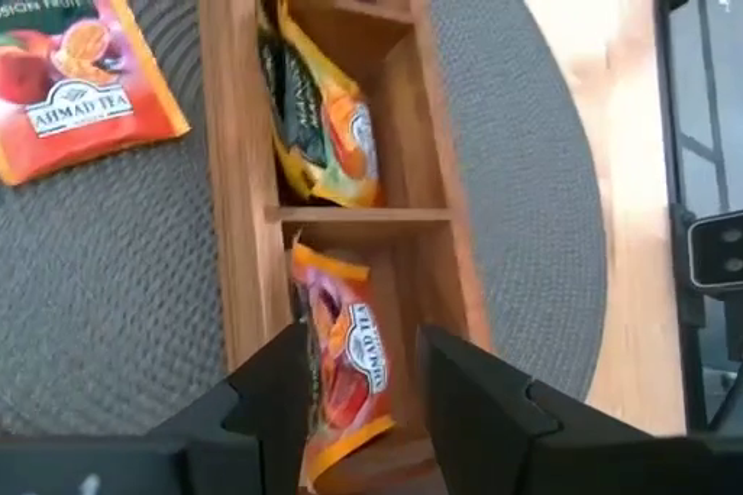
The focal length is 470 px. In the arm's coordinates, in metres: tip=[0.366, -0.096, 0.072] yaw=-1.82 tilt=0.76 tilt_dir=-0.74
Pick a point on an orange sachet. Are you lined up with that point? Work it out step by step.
Orange sachet: at (47, 60)
Where the gripper would land, going straight down: (268, 371)
Error right in the picture ≈ -0.087 m
Error up in the picture ≈ 0.100 m
Picture right, in the arm's axes = (cos(yaw), sin(yaw)) = (cos(-1.82), sin(-1.82)) = (-0.247, -0.969)
Picture up, in the arm's axes = (-sin(yaw), cos(yaw)) = (0.969, -0.247)
Move = error right × picture right + error up × picture up = -0.087 × (-0.247, -0.969) + 0.100 × (0.969, -0.247) = (0.118, 0.060) m
New position = tip + move = (0.366, -0.096) + (0.118, 0.060) = (0.484, -0.036) m
Length of the move = √(0.118² + 0.060²) = 0.132 m
Lined up (within 0.02 m)? 0.132 ≥ 0.02, so no
